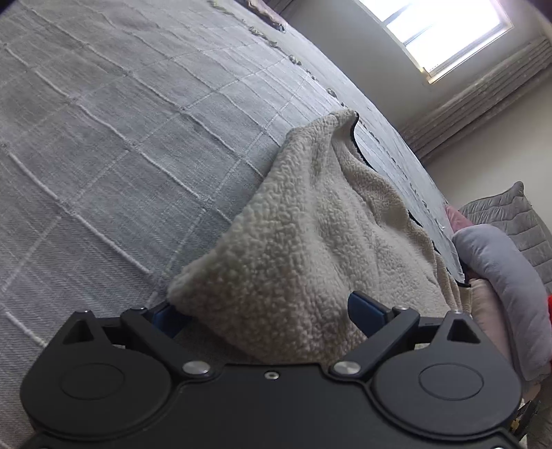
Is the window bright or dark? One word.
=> Bright
From the camera's point of view, is the grey checked bedspread @ (120, 145) more than 28cm away? Answer yes or no.
=> No
distance from camera to the surface at (334, 239)? Give it in centimeters.
=> 17.7cm
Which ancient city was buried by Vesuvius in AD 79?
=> Pompeii
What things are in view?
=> A bed with a grey quilted cover, a fuzzy beige garment or blanket, pillows, a window and a black gripper.
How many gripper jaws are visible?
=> Two
